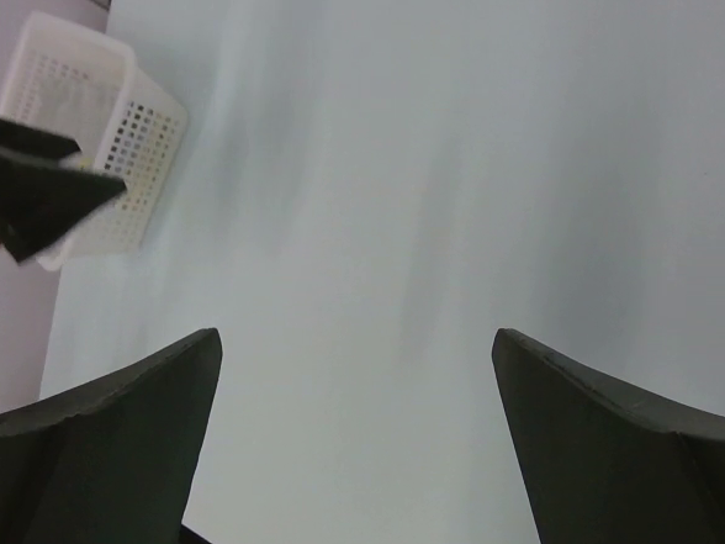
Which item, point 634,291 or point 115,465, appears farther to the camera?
point 634,291

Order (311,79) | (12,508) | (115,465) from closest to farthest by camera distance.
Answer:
(12,508), (115,465), (311,79)

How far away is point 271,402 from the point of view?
45.4 centimetres

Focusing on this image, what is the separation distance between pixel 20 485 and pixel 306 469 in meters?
0.385

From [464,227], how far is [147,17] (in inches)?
22.82

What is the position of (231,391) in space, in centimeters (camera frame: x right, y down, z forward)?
(-13.4, 12.0, 48.6)

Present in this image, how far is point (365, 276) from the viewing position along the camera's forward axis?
1.353 ft

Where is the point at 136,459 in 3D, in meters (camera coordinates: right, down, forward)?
(-0.045, 0.037, 0.094)

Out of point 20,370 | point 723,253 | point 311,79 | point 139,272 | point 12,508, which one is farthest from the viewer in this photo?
point 20,370

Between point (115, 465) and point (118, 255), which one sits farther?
point (118, 255)

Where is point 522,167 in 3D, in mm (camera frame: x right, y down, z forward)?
(115, -76, 354)

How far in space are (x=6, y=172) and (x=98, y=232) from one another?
0.270 metres

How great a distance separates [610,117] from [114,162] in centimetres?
48.3

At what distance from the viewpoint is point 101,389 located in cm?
9.4

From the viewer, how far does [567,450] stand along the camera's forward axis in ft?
0.338

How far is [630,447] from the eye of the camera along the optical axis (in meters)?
0.081

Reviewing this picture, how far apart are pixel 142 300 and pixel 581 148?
1.668 feet

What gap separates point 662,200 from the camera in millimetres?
304

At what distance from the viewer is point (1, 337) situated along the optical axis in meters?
0.754

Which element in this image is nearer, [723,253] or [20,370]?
[723,253]

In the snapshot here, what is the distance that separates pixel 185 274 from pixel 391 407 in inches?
11.79

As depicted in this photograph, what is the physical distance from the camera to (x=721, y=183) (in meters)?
0.288

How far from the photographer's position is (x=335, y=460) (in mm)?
407
